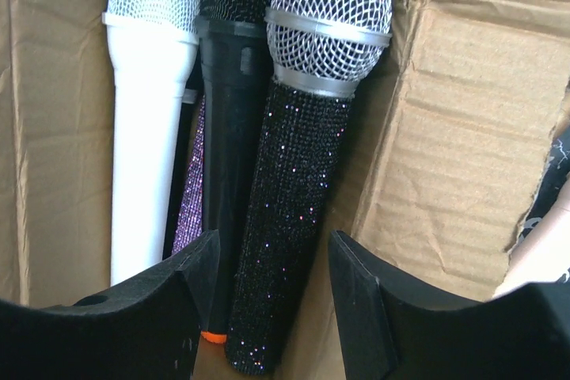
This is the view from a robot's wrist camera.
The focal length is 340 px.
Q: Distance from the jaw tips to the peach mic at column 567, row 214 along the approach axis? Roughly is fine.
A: 3 in.
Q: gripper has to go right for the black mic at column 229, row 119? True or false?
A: False.
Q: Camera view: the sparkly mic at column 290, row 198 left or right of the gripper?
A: Right.
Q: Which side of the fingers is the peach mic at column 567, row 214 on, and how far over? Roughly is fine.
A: Right 9 in.
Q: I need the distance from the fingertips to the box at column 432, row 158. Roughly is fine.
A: 3 in.
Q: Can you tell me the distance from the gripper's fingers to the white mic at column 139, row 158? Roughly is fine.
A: 4 in.
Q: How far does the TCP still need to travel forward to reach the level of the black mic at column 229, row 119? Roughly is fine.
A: 2 in.
